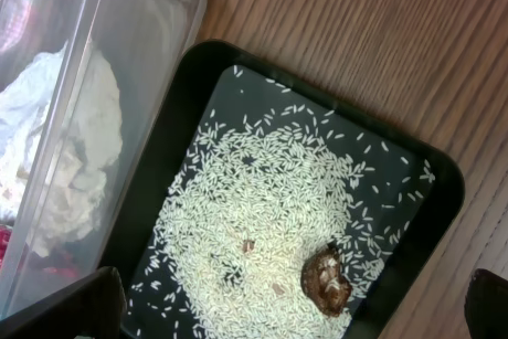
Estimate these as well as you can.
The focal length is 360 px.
**Relative to the gripper, is the black tray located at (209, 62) on the left? Reply YES or NO.**
YES.

**how far do I still have to push forward to be even with the black tray**
~17.3cm.

**I want to point straight at the black tray. In my camera view, up or down?**
Up.

